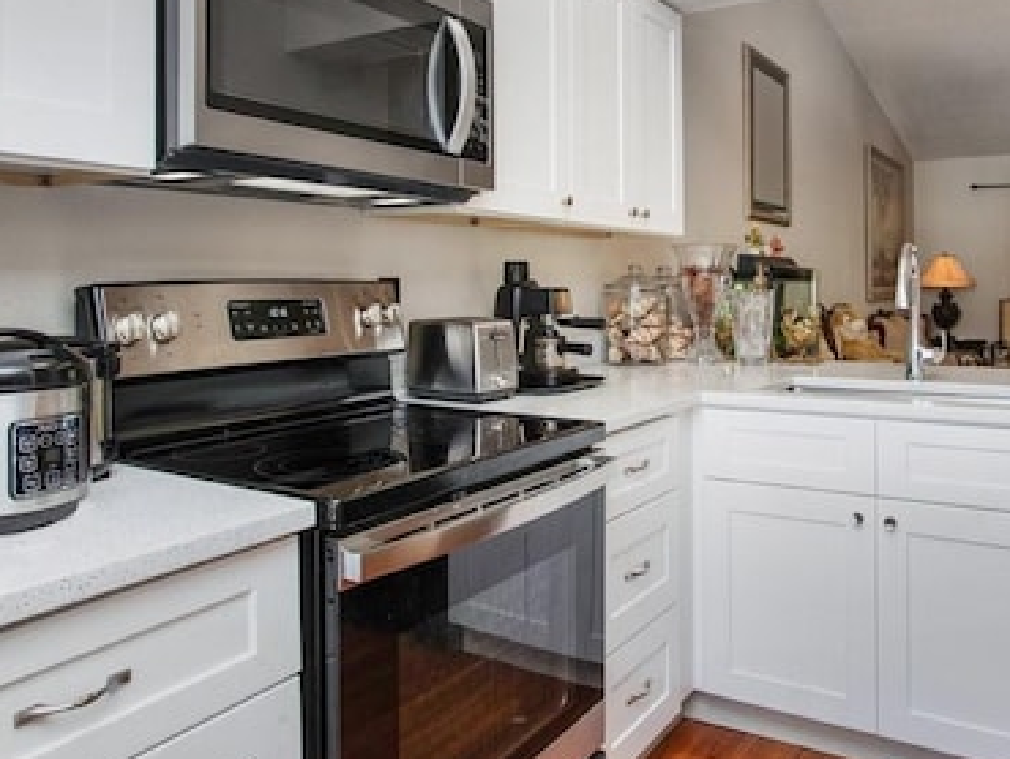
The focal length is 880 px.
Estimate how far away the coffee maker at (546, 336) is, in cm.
221.3
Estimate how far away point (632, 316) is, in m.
2.844
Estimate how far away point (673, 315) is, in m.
2.923
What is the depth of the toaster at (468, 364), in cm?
197.9
